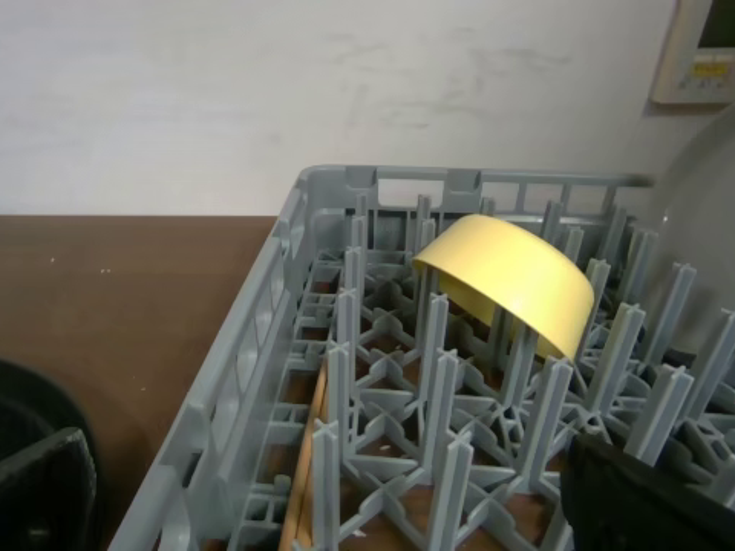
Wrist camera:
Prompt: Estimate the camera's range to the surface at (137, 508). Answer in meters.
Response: 0.158 m

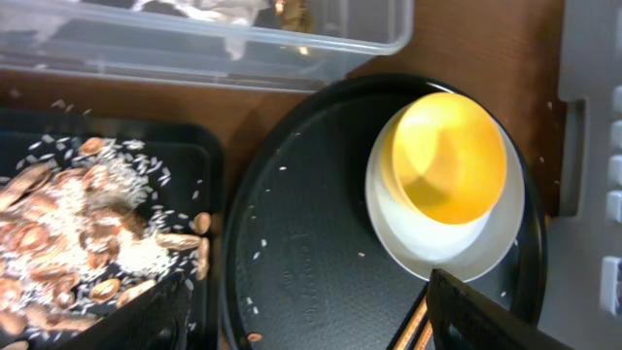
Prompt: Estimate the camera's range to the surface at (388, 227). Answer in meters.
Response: 0.321 m

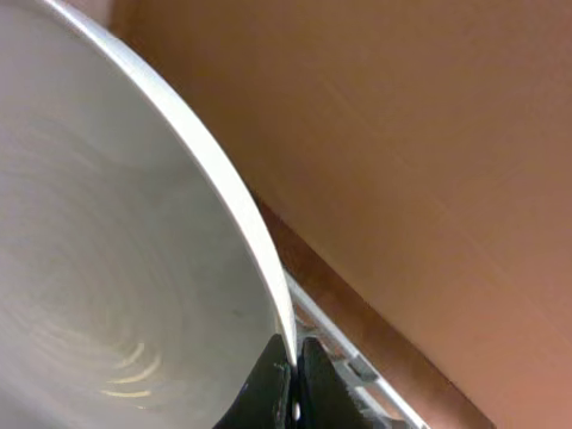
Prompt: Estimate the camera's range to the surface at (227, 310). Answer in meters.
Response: 0.118 m

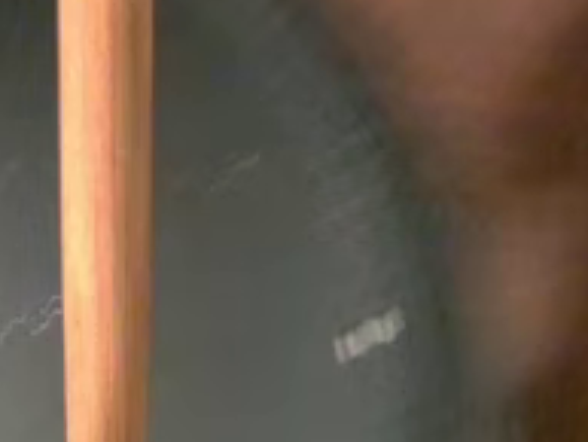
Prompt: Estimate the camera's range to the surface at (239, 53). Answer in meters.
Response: 0.242 m

